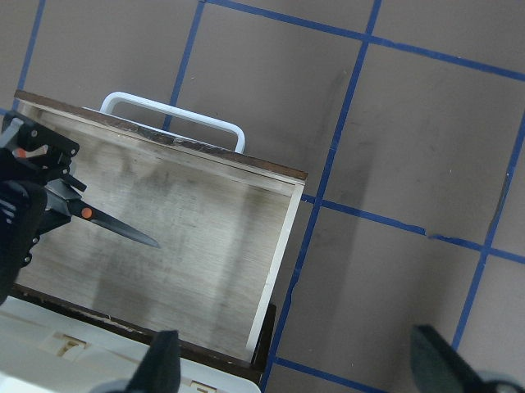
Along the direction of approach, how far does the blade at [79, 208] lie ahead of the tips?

roughly 22.9 cm

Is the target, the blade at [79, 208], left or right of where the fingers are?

left

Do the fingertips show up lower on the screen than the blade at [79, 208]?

yes

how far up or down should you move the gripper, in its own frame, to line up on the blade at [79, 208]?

2.6 cm up

